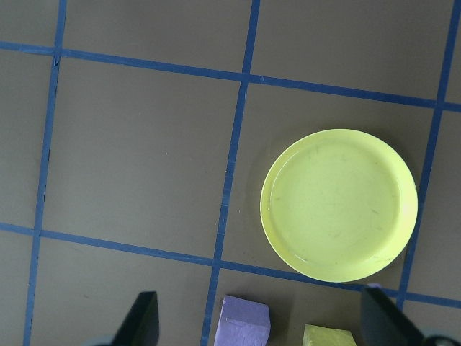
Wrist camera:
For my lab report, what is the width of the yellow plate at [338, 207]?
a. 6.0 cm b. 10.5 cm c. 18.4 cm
c
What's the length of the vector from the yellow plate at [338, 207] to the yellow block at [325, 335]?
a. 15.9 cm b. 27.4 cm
a
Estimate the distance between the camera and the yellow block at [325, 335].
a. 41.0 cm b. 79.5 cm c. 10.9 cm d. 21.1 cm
a
